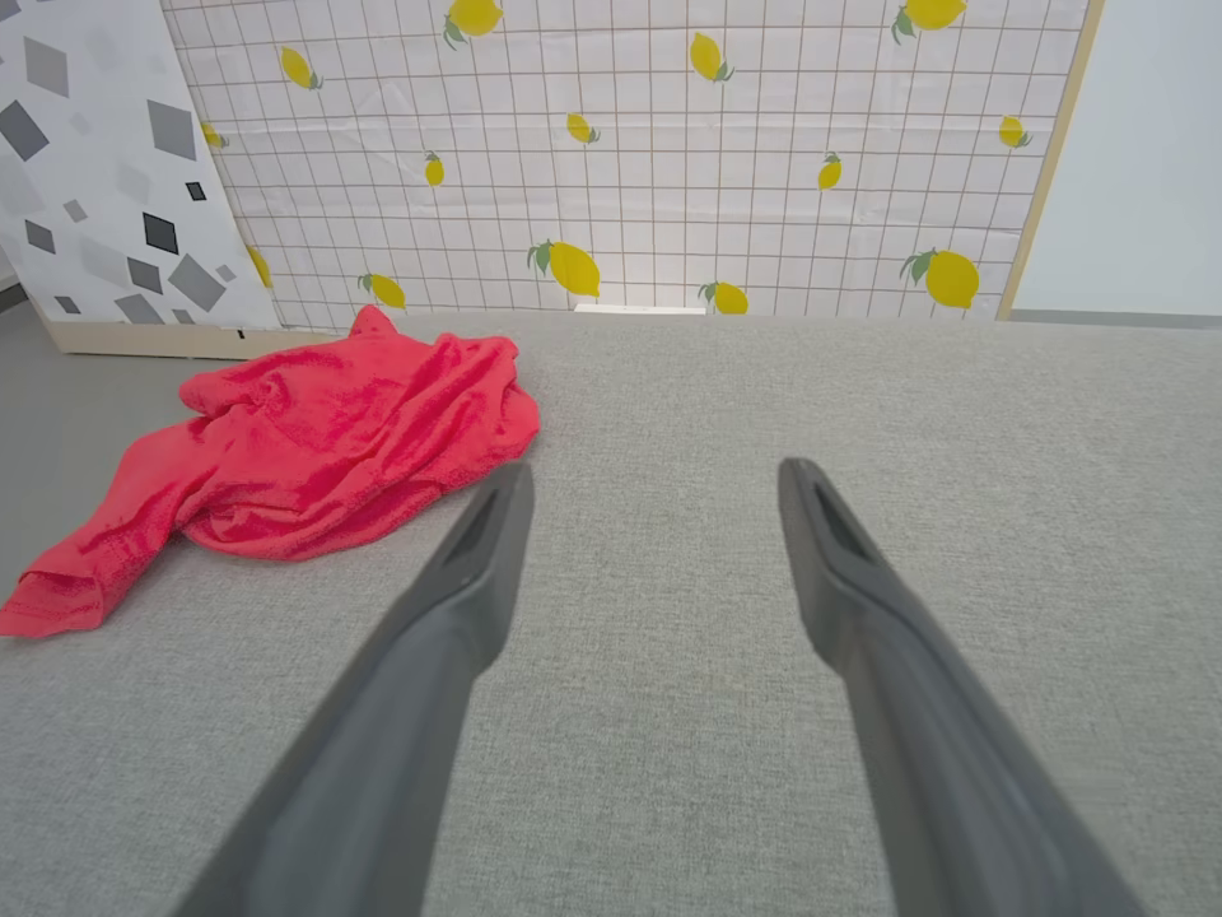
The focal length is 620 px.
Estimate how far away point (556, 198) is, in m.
0.936
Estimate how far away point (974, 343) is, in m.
0.440
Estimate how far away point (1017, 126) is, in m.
0.799
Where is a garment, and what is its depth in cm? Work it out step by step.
Position in the image: (302, 438)
Endpoints: (38, 556), (515, 365)
Size in pixels = sqrt((515 - 38)**2 + (556 - 365)**2) = 514 px
Physical size ~ 25.0 cm
Depth = focal length * physical size / size in pixels = 620 * 25.0 / 514 = 30.2 cm
